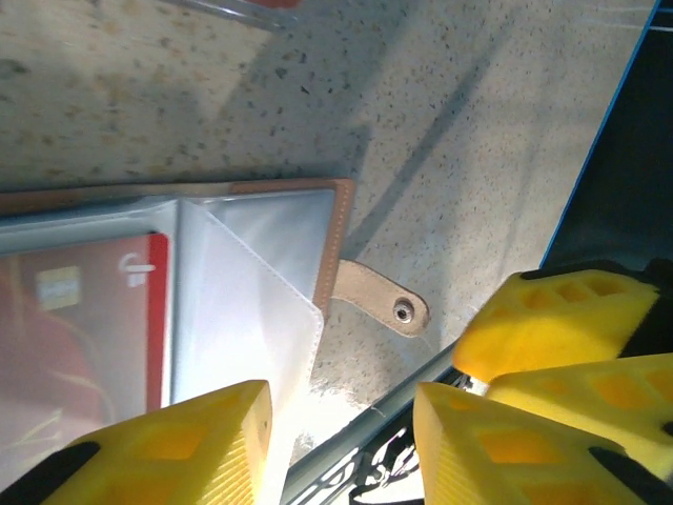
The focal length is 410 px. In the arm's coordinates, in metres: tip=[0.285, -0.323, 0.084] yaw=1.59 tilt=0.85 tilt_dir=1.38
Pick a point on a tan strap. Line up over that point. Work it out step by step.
Tan strap: pixel (361, 286)
Spot straight below the gripper: (195, 283)
Gap right in the picture ≈ 0.073 m
Gap up in the picture ≈ -0.043 m
Picture right, in the arm's axes = (cos(yaw), sin(yaw)) = (cos(1.59), sin(1.59)) = (-0.019, 1.000)
Picture up, in the arm's axes = (-sin(yaw), cos(yaw)) = (-1.000, -0.019)
Move = gap right · picture right + gap up · picture up = 0.073 · (-0.019, 1.000) + (-0.043) · (-1.000, -0.019) = (0.042, 0.074) m
Goal = tip + move = (0.285, -0.323) + (0.042, 0.074) = (0.327, -0.249) m
Length of the move = √(0.042² + 0.074²) = 0.085 m
Lined up before moving (within 0.02 m)? 0.085 ≥ 0.02, so no
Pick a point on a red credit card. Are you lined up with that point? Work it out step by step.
Red credit card: pixel (82, 307)
Spot straight below the gripper: (195, 283)
Gap right in the picture ≈ -0.031 m
Gap up in the picture ≈ 0.012 m (measured in the arm's xy plane; from this camera angle, the point appears below the landing spot)
Picture right, in the arm's axes = (cos(yaw), sin(yaw)) = (cos(1.59), sin(1.59)) = (-0.019, 1.000)
Picture up, in the arm's axes = (-sin(yaw), cos(yaw)) = (-1.000, -0.019)
Move = gap right · picture right + gap up · picture up = -0.031 · (-0.019, 1.000) + 0.012 · (-1.000, -0.019) = (-0.011, -0.031) m
Goal = tip + move = (0.285, -0.323) + (-0.011, -0.031) = (0.274, -0.354) m
Length of the move = √((-0.011)² + (-0.031)²) = 0.033 m
Lined up (within 0.02 m)? 0.033 ≥ 0.02, so no
